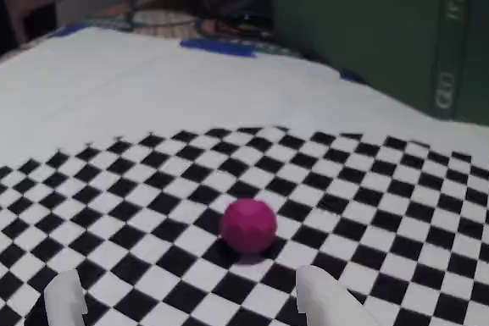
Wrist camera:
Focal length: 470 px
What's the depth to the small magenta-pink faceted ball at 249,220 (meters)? I'd say 0.262 m.
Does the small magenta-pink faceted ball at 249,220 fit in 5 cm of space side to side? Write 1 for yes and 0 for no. 1
